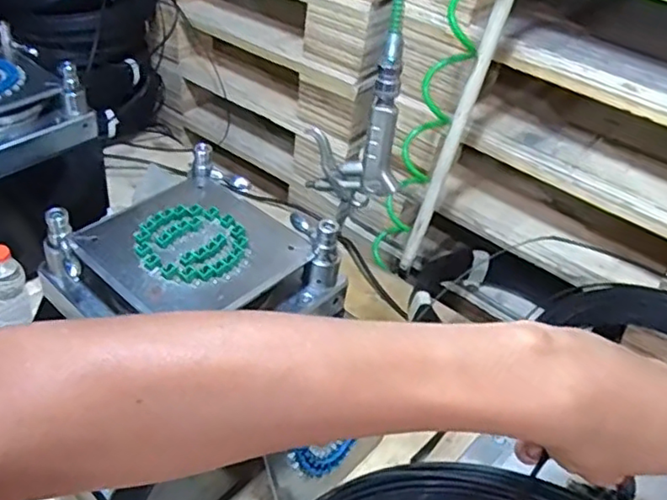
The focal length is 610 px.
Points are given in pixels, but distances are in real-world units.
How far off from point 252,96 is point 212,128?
5.41 inches

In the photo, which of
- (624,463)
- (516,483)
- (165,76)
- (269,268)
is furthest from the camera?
(165,76)

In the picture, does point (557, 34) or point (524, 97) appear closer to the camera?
point (557, 34)

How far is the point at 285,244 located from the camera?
57.1 cm

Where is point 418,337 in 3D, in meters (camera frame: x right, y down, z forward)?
(0.037, 0.039, 0.284)

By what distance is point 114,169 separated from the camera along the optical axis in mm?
1084

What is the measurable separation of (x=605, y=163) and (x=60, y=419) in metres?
0.789

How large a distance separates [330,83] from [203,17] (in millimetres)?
359

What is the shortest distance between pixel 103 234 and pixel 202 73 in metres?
0.827

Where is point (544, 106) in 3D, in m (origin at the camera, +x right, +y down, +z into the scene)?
(0.323, -0.226, 1.018)

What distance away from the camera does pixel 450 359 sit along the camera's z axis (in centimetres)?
28.0

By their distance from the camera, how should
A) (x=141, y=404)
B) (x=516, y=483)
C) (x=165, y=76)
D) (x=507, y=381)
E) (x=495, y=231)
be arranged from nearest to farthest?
(x=141, y=404)
(x=507, y=381)
(x=516, y=483)
(x=495, y=231)
(x=165, y=76)

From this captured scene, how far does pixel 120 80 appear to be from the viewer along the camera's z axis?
1.090 metres

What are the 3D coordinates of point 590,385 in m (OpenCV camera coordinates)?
(0.112, 0.061, 0.292)

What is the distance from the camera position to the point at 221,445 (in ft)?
0.791

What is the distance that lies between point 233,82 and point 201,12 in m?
0.153

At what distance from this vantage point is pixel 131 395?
22.0cm

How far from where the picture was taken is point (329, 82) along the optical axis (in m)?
1.030

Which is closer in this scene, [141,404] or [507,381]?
[141,404]

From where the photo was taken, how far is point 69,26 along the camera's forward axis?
99.1cm

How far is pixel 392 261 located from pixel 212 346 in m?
0.862

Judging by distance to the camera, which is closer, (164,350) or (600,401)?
(164,350)

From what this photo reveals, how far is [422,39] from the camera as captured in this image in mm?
897
